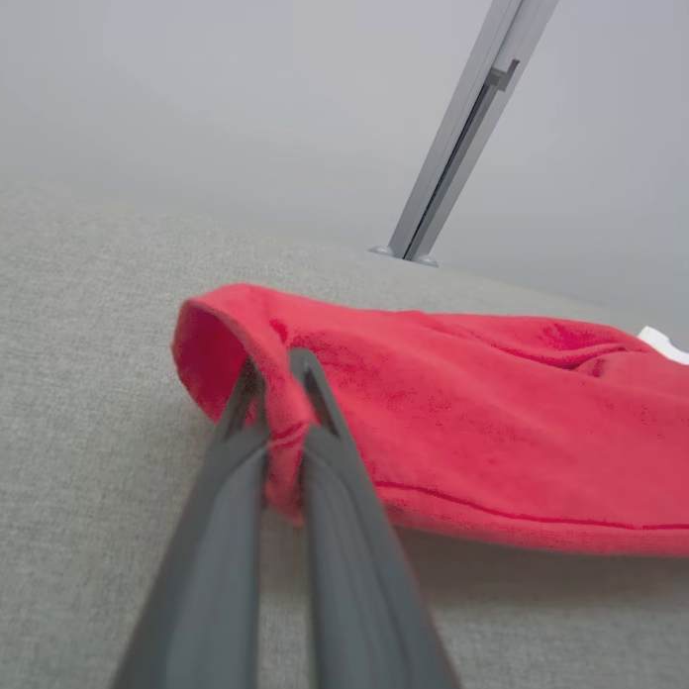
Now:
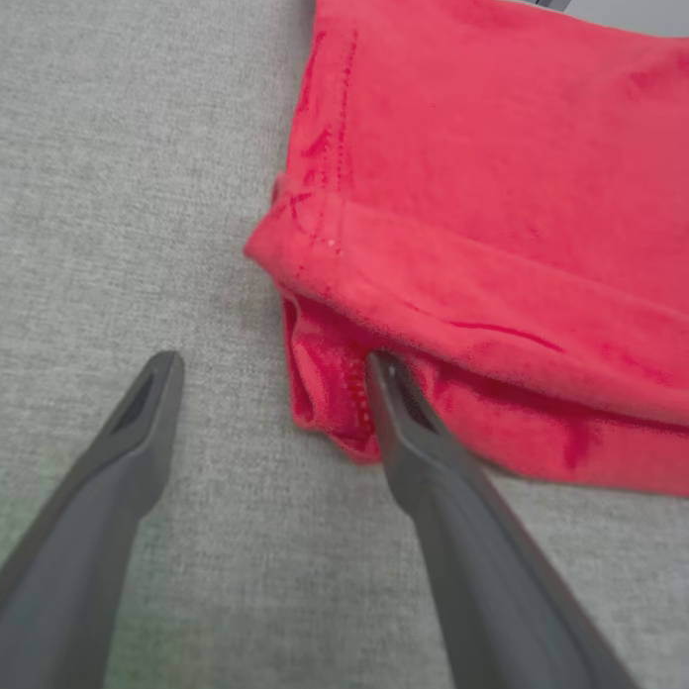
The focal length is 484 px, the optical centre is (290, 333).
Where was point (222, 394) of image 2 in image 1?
[148, 517]
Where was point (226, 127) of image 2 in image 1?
[162, 346]
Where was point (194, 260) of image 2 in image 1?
[135, 431]
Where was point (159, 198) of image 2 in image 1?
[114, 392]
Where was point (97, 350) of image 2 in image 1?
[65, 490]
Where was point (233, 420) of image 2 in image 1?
[154, 534]
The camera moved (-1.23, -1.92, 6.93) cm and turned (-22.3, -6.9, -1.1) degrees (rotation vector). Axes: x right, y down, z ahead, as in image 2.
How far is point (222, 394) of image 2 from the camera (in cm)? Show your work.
In image 1: (148, 517)
Lens distortion: small
With the camera's turn undone = (148, 517) rotated by (22.3, 6.9, 1.1) degrees = (215, 316)
Shift in y = 316 - 394 = -78 px
Pixels from centre = 316 - 333 = -17 px
Depth = (focal length * move down - pixels from centre * move ahead) / shift = (484 * (-1.92) - (-17) * 6.93) / (-78) = (-929.28 - (-117.81)) / (-78) = -811.47 / (-78) = 10.4 cm
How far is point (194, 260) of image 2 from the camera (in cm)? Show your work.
In image 1: (135, 431)
Lens distortion: small
With the camera's turn undone = (135, 431) rotated by (22.3, 6.9, 1.1) degrees = (198, 238)
Shift in y = 238 - 260 = -22 px
Pixels from centre = 238 - 333 = -95 px
Depth = (focal length * move down - pixels from centre * move ahead) / shift = (484 * (-1.92) - (-95) * 6.93) / (-22) = (-929.28 - (-658.35)) / (-22) = -270.93 / (-22) = 12.3 cm
